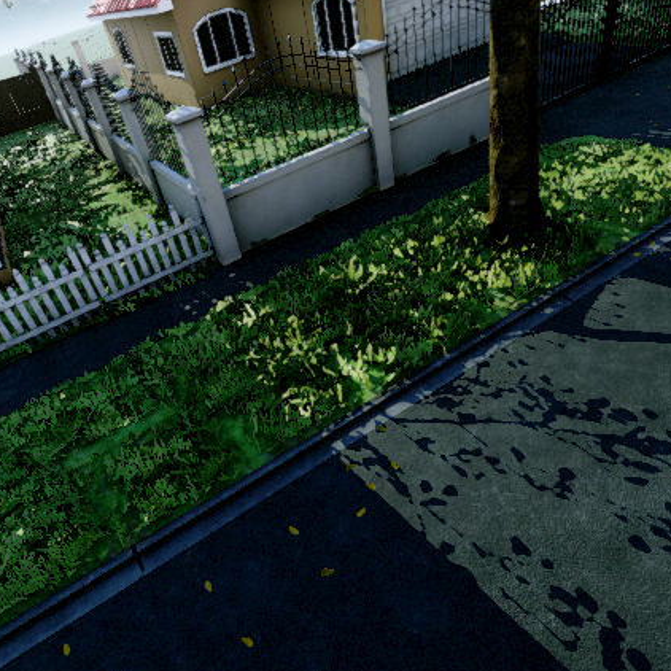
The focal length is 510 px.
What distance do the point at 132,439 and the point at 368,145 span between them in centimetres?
642

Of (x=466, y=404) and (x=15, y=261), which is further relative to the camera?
(x=15, y=261)

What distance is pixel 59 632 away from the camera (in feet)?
13.6

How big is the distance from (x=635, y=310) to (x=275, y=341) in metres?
4.18

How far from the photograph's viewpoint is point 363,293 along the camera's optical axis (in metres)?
7.05

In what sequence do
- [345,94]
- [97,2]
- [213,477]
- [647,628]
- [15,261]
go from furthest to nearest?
[97,2], [345,94], [15,261], [213,477], [647,628]

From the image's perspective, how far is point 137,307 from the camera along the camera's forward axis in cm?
769

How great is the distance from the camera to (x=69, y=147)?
16472 mm

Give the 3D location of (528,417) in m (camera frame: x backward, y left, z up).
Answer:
(-5.24, -1.83, -0.78)

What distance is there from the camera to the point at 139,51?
63.6ft

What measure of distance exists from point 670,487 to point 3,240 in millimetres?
11812

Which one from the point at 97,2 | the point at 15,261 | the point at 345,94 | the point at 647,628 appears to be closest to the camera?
the point at 647,628

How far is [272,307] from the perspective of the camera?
23.1 feet

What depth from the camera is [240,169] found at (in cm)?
1154

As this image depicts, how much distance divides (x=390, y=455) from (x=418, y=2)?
42.5ft

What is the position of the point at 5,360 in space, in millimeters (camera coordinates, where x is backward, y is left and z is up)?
(-7113, 4971, -373)

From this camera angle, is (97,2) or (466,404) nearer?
(466,404)

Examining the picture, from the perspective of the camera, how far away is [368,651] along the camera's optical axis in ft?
12.5

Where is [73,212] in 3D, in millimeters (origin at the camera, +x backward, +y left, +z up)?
(-11241, 6206, 2918)

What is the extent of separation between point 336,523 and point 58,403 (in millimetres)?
3943

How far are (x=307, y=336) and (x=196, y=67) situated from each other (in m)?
13.8

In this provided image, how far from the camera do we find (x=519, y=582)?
13.3 ft
